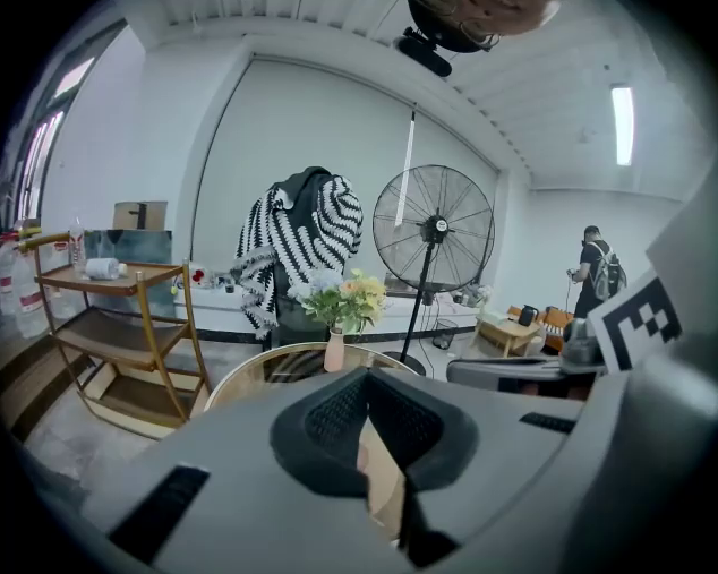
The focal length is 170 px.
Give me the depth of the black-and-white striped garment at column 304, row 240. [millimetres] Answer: 742
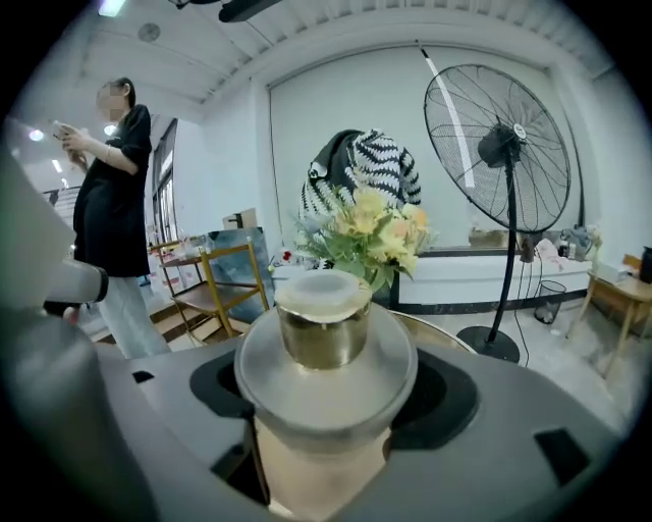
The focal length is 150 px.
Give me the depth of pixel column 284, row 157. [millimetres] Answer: 1368
